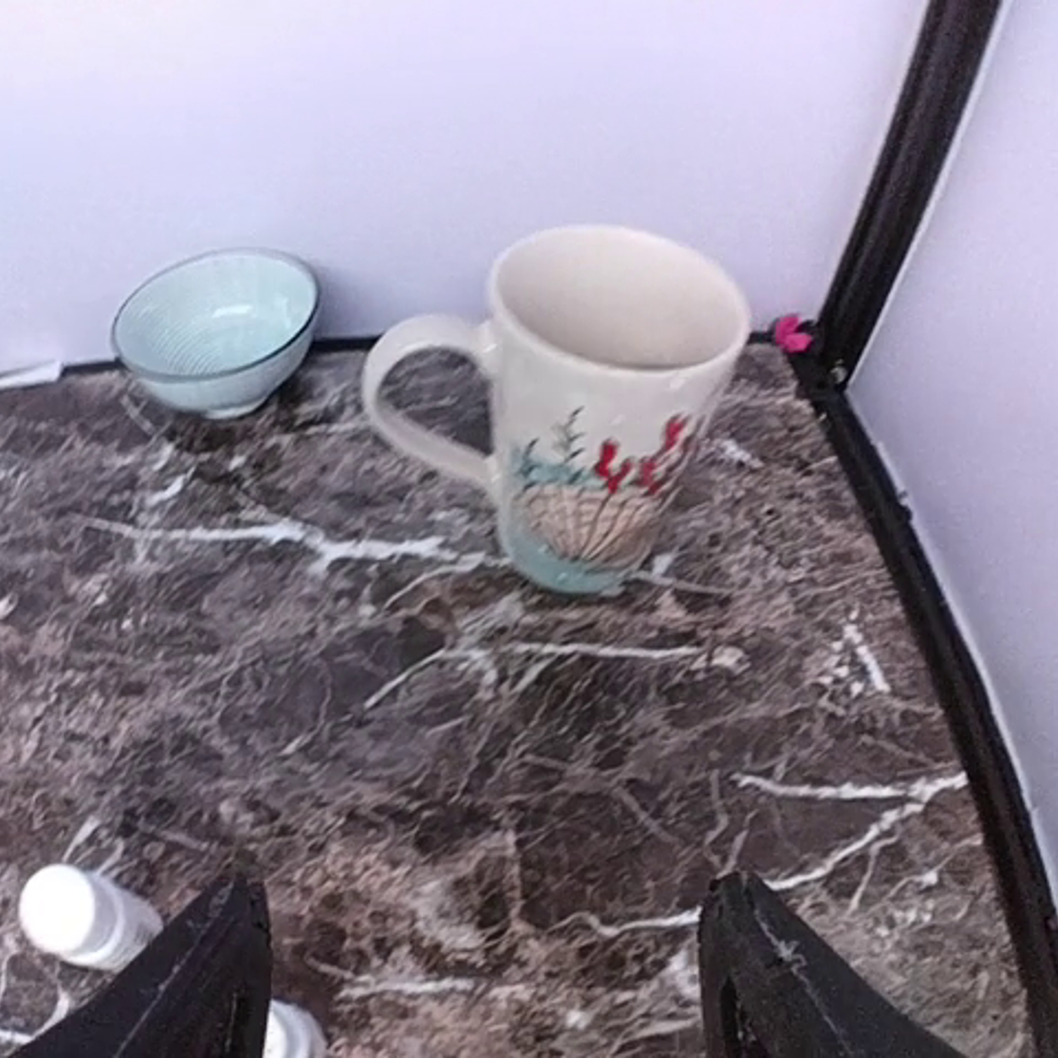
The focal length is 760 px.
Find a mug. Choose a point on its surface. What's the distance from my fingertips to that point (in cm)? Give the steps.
Where the fingertips would meet: pixel (484, 914), depth ≈ 9.4 cm
Mug: pixel (602, 408), depth ≈ 24.0 cm
Ahead = object depth − fingertip depth = 24.0 − 9.4 = 14.6 cm
Right of the fingertips ≈ 3.9 cm
Down from the fingertips ≈ -9.1 cm
Distance = √(ahead² + right² + down²) = √(14.6² + 3.9² + (-9.1)²) = 17.6 cm
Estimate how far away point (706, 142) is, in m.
0.379
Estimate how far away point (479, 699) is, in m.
0.308
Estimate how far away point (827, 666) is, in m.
0.321
